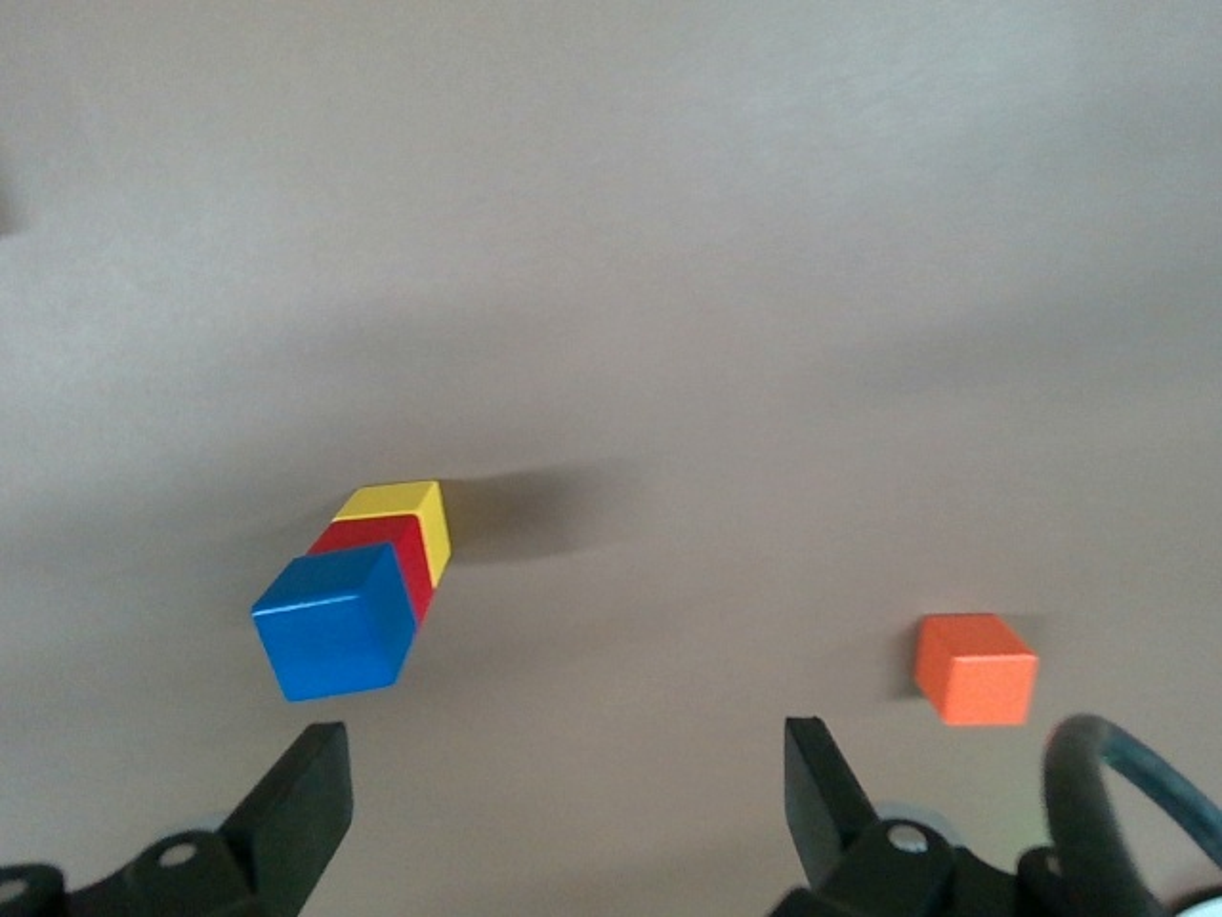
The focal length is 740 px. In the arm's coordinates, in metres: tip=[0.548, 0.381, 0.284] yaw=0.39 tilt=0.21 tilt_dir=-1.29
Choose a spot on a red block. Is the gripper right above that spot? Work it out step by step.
Red block: at (401, 533)
Spot straight below the gripper: (601, 409)
Gap right in the picture ≈ -0.098 m
Gap up in the picture ≈ -0.042 m
Picture right, in the arm's axes = (cos(yaw), sin(yaw)) = (cos(0.39), sin(0.39)) = (0.925, 0.380)
Picture up, in the arm's axes = (-sin(yaw), cos(yaw)) = (-0.380, 0.925)
Move = gap right × picture right + gap up × picture up = -0.098 × (0.925, 0.380) + (-0.042) × (-0.380, 0.925) = (-0.075, -0.076) m
Goal = tip + move = (0.548, 0.381) + (-0.075, -0.076) = (0.473, 0.305) m
Distance to move = √((-0.075)² + (-0.076)²) = 0.107 m
Lined up (within 0.02 m)? 0.107 ≥ 0.02, so no
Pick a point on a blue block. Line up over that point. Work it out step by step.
Blue block: at (333, 619)
Spot straight below the gripper: (601, 409)
Gap right in the picture ≈ -0.108 m
Gap up in the picture ≈ -0.049 m
Picture right, in the arm's axes = (cos(yaw), sin(yaw)) = (cos(0.39), sin(0.39)) = (0.925, 0.380)
Picture up, in the arm's axes = (-sin(yaw), cos(yaw)) = (-0.380, 0.925)
Move = gap right × picture right + gap up × picture up = -0.108 × (0.925, 0.380) + (-0.049) × (-0.380, 0.925) = (-0.081, -0.086) m
Goal = tip + move = (0.548, 0.381) + (-0.081, -0.086) = (0.467, 0.295) m
Distance to move = √((-0.081)² + (-0.086)²) = 0.118 m
Lined up before the move (within 0.02 m)? 0.118 ≥ 0.02, so no
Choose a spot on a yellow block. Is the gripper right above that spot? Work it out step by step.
Yellow block: at (417, 497)
Spot straight below the gripper: (601, 409)
Gap right in the picture ≈ -0.103 m
Gap up in the picture ≈ -0.041 m
Picture right, in the arm's axes = (cos(yaw), sin(yaw)) = (cos(0.39), sin(0.39)) = (0.925, 0.380)
Picture up, in the arm's axes = (-sin(yaw), cos(yaw)) = (-0.380, 0.925)
Move = gap right × picture right + gap up × picture up = -0.103 × (0.925, 0.380) + (-0.041) × (-0.380, 0.925) = (-0.080, -0.077) m
Goal = tip + move = (0.548, 0.381) + (-0.080, -0.077) = (0.468, 0.304) m
Distance to move = √((-0.080)² + (-0.077)²) = 0.111 m
Lined up (within 0.02 m)? 0.111 ≥ 0.02, so no
